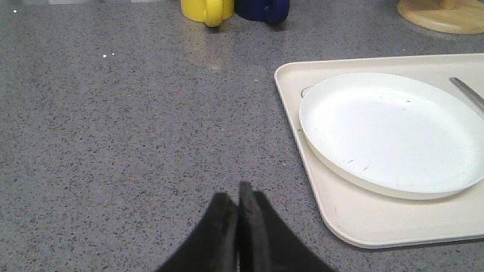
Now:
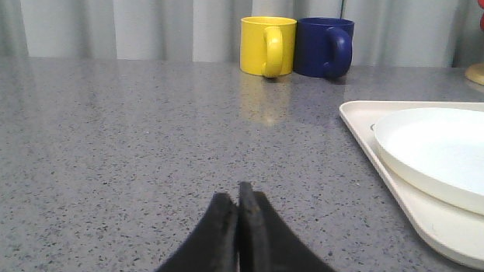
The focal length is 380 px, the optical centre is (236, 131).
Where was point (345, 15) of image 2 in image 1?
out of view
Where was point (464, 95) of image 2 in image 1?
[391, 37]
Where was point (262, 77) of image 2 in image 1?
[204, 24]
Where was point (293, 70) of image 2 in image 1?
[234, 12]
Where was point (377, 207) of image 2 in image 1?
[296, 189]
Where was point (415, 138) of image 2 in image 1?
[337, 105]
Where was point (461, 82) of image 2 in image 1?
[391, 19]
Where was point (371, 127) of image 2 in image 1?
[301, 93]
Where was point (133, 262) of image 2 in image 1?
[102, 270]
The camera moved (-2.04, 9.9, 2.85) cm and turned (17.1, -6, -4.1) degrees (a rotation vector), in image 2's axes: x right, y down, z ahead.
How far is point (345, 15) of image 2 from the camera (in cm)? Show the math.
Same point in image 1: out of view, so can't triangulate
Depth ≈ 64.6 cm
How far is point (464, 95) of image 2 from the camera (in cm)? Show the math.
Same point in image 1: (391, 37)
Lens distortion: small
With the camera's turn undone = (391, 37) rotated by (-17.1, 6, 4.1) degrees = (438, 164)
Shift in y = 164 - 95 = 69 px
Pixels from centre = 164 - 131 = 33 px
Depth = (focal length × move down - pixels from centre × move ahead) / shift = (380 × 9.9 - 33 × 2.85) / 69 = (3762 - 94.05) / 69 = 3667.95 / 69 = 53.2 cm
